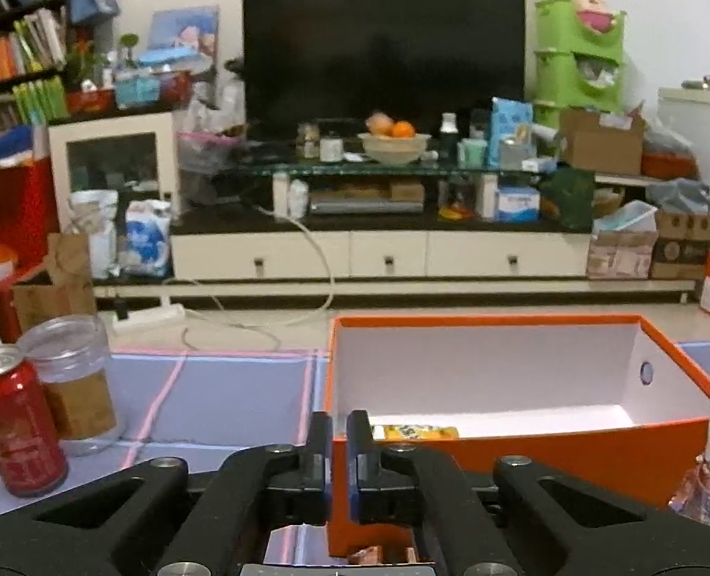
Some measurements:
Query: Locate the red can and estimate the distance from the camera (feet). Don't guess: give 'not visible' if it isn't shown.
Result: column 14, row 419, 1.1ft
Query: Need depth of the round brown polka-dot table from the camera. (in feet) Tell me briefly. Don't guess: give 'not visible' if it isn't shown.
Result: not visible
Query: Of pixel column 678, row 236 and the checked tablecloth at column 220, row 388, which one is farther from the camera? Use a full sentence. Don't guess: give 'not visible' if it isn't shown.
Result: Checking the checked tablecloth at column 220, row 388 against pixel column 678, row 236, the farther from the camera turns out to be pixel column 678, row 236.
